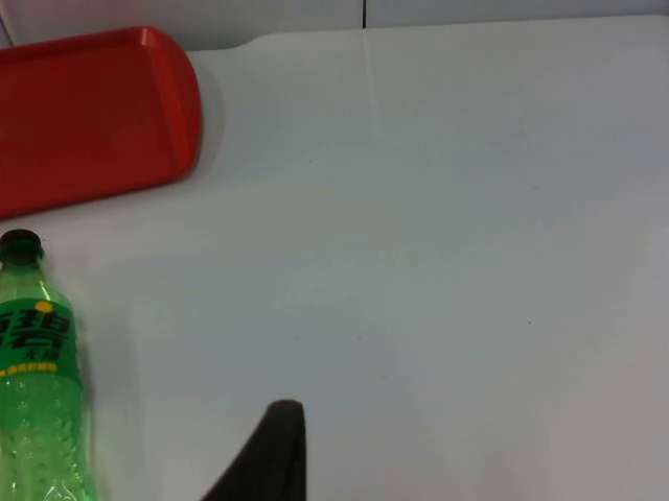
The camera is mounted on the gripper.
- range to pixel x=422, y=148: 60.2cm
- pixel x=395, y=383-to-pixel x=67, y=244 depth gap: 8.8cm
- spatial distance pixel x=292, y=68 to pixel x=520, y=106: 24.3cm
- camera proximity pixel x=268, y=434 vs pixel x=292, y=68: pixel x=268, y=434
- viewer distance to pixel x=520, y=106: 64.1cm
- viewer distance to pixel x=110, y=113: 63.7cm
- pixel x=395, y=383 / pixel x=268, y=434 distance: 35.1cm
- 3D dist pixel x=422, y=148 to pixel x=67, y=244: 32.6cm
